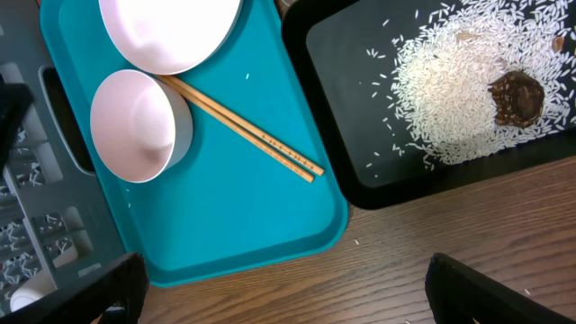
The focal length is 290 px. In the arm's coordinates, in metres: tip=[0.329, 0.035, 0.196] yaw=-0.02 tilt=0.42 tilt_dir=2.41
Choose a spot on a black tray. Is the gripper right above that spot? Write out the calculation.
Black tray: pixel (405, 183)
Where the gripper would land: (352, 166)
Offset right in the image ~ 0.049 m
Offset up in the image ~ -0.012 m
Image right, in the arm's axes = (cos(yaw), sin(yaw)) = (cos(-0.02), sin(-0.02)) = (1.000, -0.020)
Image up, in the arm's axes = (-sin(yaw), cos(yaw)) = (0.020, 1.000)
Move = offset right * image right + offset up * image up = 0.049 * (1.000, -0.020) + (-0.012) * (0.020, 1.000) = (0.049, -0.013) m
New position = tip + move = (0.329, 0.035) + (0.049, -0.013) = (0.378, 0.022) m
Distance to move = sqrt(0.049**2 + (-0.013)**2) = 0.051 m
Lined up (within 0.02 m)? 0.051 >= 0.02, so no
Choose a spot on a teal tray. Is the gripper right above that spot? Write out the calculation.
Teal tray: pixel (229, 216)
Where the gripper would land: (352, 166)
Offset right in the image ~ -0.139 m
Offset up in the image ~ -0.069 m
Image right, in the arm's axes = (cos(yaw), sin(yaw)) = (cos(-0.02), sin(-0.02)) = (1.000, -0.020)
Image up, in the arm's axes = (-sin(yaw), cos(yaw)) = (0.020, 1.000)
Move = offset right * image right + offset up * image up = -0.139 * (1.000, -0.020) + (-0.069) * (0.020, 1.000) = (-0.140, -0.066) m
New position = tip + move = (0.329, 0.035) + (-0.140, -0.066) = (0.189, -0.031) m
Distance to move = sqrt((-0.140)**2 + (-0.066)**2) = 0.155 m
Lined up (within 0.02 m)? 0.155 >= 0.02, so no
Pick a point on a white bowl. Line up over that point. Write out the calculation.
White bowl: pixel (166, 32)
Where the gripper would land: (352, 166)
Offset right in the image ~ -0.211 m
Offset up in the image ~ 0.139 m
Image right, in the arm's axes = (cos(yaw), sin(yaw)) = (cos(-0.02), sin(-0.02)) = (1.000, -0.020)
Image up, in the arm's axes = (-sin(yaw), cos(yaw)) = (0.020, 1.000)
Move = offset right * image right + offset up * image up = -0.211 * (1.000, -0.020) + 0.139 * (0.020, 1.000) = (-0.208, 0.143) m
New position = tip + move = (0.329, 0.035) + (-0.208, 0.143) = (0.121, 0.178) m
Distance to move = sqrt((-0.208)**2 + 0.143**2) = 0.252 m
Already lined up (within 0.02 m)? 0.252 >= 0.02, so no
